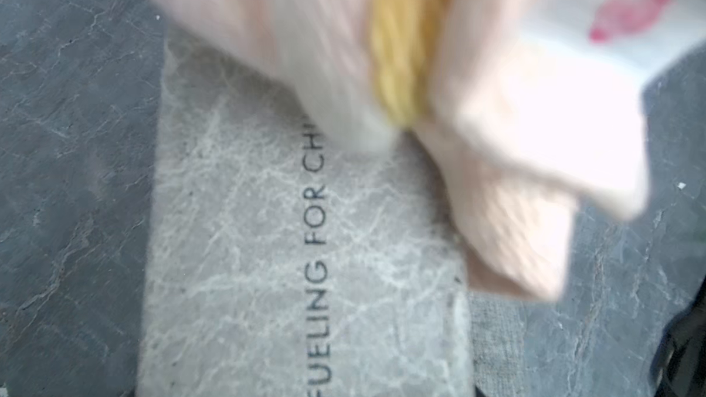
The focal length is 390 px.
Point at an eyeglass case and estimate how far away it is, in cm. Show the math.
Pixel: (299, 289)
Edges: (146, 273), (464, 273)
Span in pixels = 464 - 146 = 318 px
True span ≈ 6.2 cm
Depth = focal length × true span / span in pixels = 390 × 6.2 / 318 = 7.6 cm
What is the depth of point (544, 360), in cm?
22.9
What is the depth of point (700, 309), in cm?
26.3
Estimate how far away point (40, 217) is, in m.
0.190
